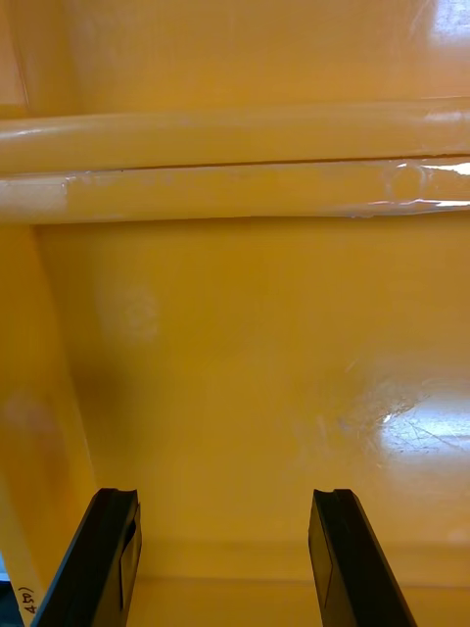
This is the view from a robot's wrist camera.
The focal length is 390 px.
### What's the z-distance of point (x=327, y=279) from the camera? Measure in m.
0.192 m

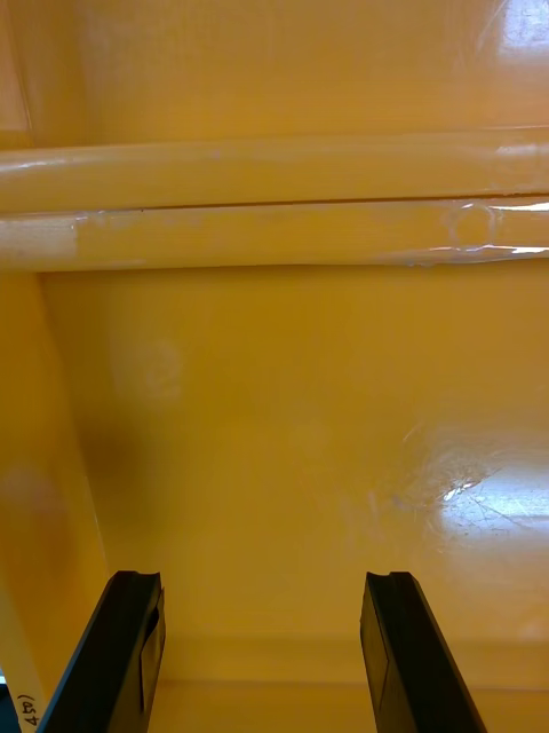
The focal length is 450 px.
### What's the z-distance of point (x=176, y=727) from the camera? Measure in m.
0.265 m

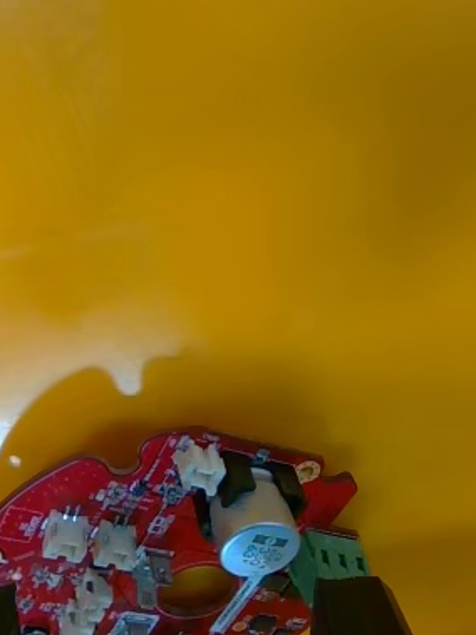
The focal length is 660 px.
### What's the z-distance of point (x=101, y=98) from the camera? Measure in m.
0.109 m

